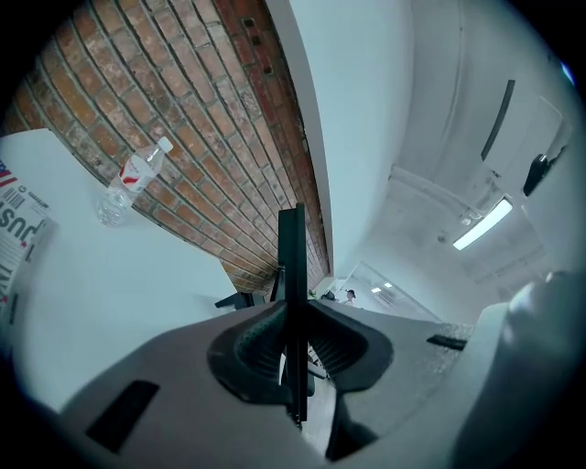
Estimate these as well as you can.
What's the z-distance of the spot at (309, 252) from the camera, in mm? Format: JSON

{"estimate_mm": 1472}

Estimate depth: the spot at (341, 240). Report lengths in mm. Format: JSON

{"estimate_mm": 1569}

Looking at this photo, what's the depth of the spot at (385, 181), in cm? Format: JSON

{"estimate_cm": 171.8}

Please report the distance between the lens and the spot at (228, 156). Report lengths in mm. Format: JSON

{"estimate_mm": 432}

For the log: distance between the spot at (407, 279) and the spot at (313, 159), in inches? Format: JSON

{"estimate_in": 125.6}

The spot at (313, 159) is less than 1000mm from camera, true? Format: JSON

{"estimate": true}

